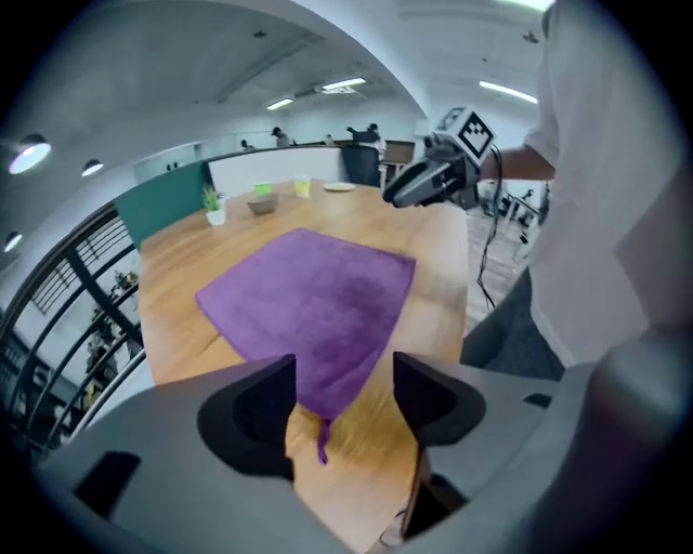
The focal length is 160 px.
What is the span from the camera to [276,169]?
2.759 ft

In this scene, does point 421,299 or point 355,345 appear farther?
point 421,299

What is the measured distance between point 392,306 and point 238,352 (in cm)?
20.8

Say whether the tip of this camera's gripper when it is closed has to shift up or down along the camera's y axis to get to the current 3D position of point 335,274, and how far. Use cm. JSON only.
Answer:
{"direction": "up", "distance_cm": 5.7}

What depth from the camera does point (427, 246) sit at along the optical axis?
1.165 ft

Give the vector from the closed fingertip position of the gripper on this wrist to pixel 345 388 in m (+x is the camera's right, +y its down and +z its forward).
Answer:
(-0.007, 0.059, 0.034)

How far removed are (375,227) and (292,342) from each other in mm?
342

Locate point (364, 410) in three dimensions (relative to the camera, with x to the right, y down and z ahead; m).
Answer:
(0.019, 0.128, 0.128)

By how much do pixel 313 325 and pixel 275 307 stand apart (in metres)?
0.062

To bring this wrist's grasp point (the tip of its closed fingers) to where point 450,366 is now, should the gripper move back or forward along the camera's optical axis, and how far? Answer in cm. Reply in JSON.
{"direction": "back", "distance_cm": 4.6}

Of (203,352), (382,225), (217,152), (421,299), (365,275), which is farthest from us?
(217,152)

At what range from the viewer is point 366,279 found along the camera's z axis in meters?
0.263

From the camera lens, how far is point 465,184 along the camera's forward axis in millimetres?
187

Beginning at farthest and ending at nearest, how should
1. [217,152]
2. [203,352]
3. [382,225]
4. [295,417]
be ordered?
[217,152]
[382,225]
[203,352]
[295,417]

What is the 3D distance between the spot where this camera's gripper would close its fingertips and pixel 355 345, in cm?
7.5

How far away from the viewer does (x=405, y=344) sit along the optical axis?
0.180 metres

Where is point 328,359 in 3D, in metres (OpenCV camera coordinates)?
(-0.017, 0.092, 0.166)

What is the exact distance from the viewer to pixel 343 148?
1207 millimetres

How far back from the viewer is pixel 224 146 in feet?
11.498

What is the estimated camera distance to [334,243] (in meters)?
0.344

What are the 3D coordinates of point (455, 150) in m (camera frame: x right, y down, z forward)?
(0.155, -0.177, 0.168)

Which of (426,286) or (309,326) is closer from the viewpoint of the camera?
(309,326)

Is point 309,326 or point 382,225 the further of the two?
point 382,225

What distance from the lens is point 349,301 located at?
22.8cm

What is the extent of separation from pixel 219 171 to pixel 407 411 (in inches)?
39.09

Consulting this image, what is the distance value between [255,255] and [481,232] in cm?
335.0

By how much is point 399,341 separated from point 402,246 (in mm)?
229
